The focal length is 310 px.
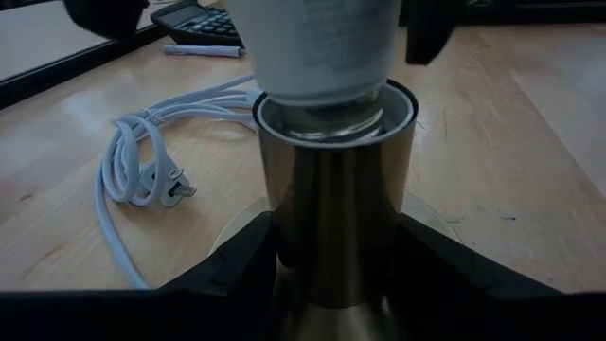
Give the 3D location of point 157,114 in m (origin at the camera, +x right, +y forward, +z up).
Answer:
(-0.113, 0.234, 0.045)

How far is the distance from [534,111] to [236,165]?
22.0 centimetres

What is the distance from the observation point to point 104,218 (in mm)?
161

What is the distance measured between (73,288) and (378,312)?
0.126 meters

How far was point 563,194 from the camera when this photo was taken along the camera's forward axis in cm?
15.5

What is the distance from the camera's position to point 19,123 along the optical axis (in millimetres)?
270

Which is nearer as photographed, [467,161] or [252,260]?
[252,260]

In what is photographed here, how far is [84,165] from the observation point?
208mm

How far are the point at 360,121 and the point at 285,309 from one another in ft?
0.245

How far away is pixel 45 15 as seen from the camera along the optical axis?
0.768 meters

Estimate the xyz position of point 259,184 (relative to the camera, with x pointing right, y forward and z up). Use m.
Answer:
(-0.026, 0.178, -0.006)

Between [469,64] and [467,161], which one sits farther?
[469,64]

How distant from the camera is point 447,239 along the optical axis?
82 millimetres

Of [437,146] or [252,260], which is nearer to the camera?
[252,260]

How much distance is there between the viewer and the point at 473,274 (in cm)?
6.4

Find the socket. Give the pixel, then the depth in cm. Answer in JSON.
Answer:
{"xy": [337, 189], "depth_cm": 7.3}

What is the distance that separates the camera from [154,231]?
0.501 ft

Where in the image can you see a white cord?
[142,170]

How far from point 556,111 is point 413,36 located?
24.3 centimetres
